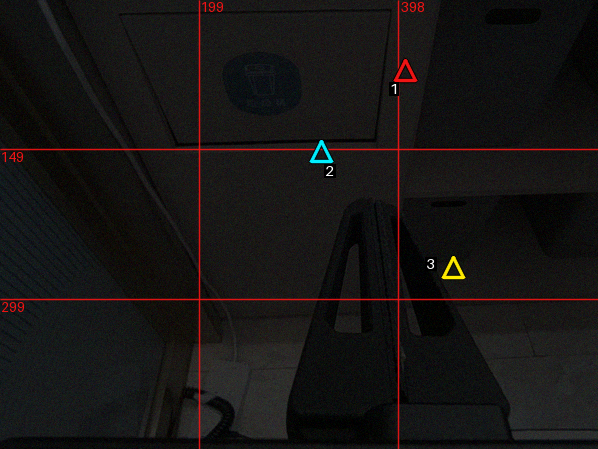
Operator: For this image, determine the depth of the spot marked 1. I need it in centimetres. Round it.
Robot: 50
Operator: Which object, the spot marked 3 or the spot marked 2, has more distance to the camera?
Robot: spot marked 3
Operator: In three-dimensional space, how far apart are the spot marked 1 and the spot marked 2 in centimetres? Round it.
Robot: 17
